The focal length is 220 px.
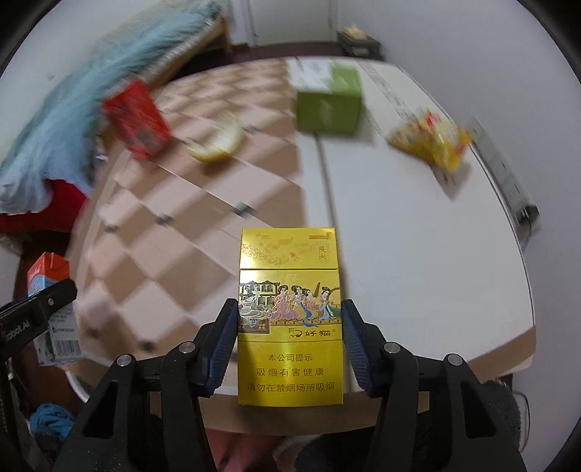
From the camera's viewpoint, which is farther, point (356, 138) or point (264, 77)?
point (264, 77)

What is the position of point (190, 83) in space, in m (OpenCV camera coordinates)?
(-0.206, -0.347, 0.347)

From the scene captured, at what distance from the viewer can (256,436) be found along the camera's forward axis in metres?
0.116

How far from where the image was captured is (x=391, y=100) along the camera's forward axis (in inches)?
10.24

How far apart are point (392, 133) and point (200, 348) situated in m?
0.257

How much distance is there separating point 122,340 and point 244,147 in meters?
0.234

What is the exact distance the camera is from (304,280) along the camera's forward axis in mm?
117

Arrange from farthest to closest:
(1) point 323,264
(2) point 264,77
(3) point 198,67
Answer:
1. (3) point 198,67
2. (2) point 264,77
3. (1) point 323,264

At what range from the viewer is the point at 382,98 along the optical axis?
26.2cm

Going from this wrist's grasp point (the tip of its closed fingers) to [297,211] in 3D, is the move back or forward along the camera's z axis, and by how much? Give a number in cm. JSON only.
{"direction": "forward", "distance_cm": 5.9}

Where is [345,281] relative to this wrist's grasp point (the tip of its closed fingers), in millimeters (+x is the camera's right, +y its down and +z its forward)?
(41, -11, 31)

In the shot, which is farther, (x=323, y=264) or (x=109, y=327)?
(x=109, y=327)

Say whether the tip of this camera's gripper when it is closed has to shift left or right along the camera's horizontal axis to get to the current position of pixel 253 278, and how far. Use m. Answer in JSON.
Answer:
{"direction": "left", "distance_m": 0.020}

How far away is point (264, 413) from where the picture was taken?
0.406 ft

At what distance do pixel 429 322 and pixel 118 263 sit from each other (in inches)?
11.40

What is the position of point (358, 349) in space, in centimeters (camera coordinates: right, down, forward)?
(2.9, 4.3, 8.3)

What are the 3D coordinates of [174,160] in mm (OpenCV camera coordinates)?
(-139, -106, 235)

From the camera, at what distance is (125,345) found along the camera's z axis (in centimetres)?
14.8

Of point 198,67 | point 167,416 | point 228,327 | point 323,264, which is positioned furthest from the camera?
point 198,67

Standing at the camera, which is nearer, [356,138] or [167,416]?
[167,416]

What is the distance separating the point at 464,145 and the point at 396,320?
194mm

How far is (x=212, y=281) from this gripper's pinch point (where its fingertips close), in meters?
0.072

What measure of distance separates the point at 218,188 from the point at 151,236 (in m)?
0.083

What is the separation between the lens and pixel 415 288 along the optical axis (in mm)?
152

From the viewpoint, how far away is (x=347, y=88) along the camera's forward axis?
0.573 ft

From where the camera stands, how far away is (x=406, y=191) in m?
0.188

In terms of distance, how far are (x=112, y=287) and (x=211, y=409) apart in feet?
0.498
